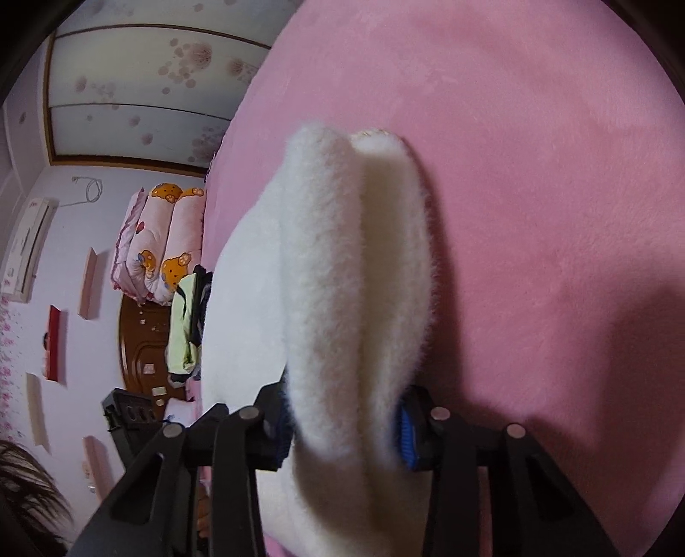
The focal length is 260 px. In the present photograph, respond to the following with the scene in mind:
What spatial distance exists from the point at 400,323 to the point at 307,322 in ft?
0.111

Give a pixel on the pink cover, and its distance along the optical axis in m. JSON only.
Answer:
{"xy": [534, 171], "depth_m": 0.070}

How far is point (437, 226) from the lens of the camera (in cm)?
11.0

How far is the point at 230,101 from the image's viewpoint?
1.486 meters

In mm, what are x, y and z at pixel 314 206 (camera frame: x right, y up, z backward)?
(-9, 30, -88)

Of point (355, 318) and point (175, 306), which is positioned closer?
point (355, 318)

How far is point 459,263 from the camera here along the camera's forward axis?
0.100 meters

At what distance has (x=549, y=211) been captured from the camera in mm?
67

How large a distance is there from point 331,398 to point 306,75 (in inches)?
15.79

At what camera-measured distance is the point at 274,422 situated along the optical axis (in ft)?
0.251

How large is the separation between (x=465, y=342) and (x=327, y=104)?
0.245 m

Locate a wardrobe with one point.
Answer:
[136, 94]

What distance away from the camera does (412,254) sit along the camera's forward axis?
100 millimetres

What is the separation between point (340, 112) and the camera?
0.619ft

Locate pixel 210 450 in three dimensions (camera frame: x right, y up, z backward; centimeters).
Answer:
(-4.1, -5.0, -6.4)

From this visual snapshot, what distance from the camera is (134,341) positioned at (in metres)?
1.271

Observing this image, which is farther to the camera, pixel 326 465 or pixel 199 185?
pixel 199 185

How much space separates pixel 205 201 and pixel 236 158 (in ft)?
2.873

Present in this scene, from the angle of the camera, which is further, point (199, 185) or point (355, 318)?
point (199, 185)

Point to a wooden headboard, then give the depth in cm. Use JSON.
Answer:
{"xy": [141, 343], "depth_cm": 129.4}
